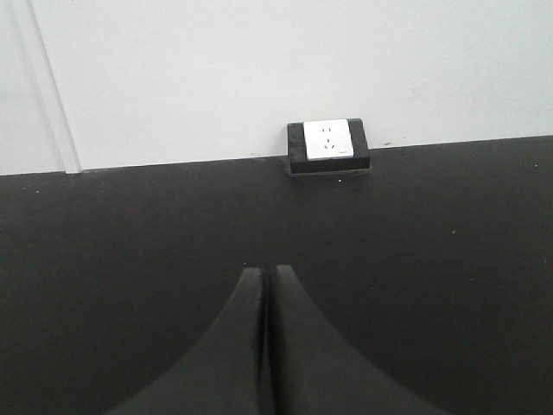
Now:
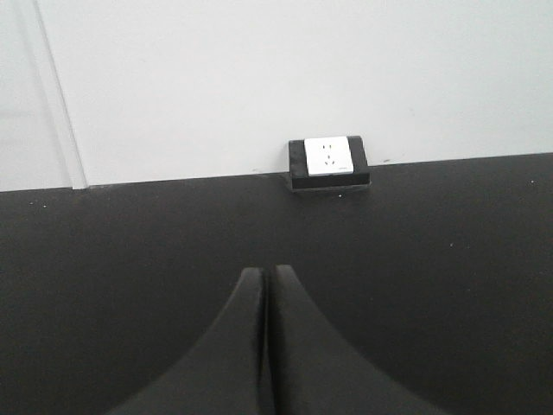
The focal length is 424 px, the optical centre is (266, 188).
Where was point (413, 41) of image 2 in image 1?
[416, 19]
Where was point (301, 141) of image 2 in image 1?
[300, 124]
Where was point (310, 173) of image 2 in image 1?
[309, 157]
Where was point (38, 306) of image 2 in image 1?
[33, 297]
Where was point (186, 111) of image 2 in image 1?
[181, 93]
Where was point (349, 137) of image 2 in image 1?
[349, 120]
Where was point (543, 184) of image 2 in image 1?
[546, 168]
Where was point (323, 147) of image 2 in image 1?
[323, 130]
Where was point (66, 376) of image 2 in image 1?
[62, 370]
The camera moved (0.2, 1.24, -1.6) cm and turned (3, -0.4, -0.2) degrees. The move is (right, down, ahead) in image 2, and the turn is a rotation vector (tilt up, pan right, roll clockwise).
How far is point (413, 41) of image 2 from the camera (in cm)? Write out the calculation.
In image 1: (416, 19)
Lens distortion: small
Without the rotation = (416, 19) rotated by (-3, 0.4, 0.2) degrees = (417, 44)
Disparity in x = 417 - 413 = 4 px, too small to triangulate
Depth: about 77.4 cm
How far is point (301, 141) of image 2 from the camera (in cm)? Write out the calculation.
In image 1: (300, 124)
Lens distortion: small
Without the rotation = (300, 124) rotated by (-3, 0.4, 0.2) degrees = (303, 147)
Disparity in y = 147 - 141 = 6 px, too small to triangulate
Depth: about 83.5 cm
